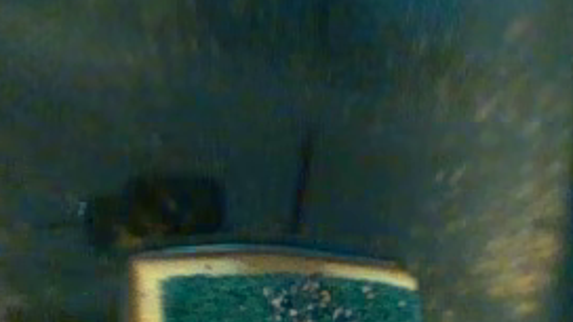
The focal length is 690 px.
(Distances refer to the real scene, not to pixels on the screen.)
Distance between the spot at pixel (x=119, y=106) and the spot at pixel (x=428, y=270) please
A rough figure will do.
8 cm
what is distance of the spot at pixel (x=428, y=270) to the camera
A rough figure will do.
16 cm
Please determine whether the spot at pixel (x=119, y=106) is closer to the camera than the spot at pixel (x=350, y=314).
No
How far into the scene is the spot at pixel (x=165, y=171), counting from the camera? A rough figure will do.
15 cm
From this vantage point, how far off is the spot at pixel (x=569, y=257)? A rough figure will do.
16 cm
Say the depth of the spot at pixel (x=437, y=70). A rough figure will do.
16 cm
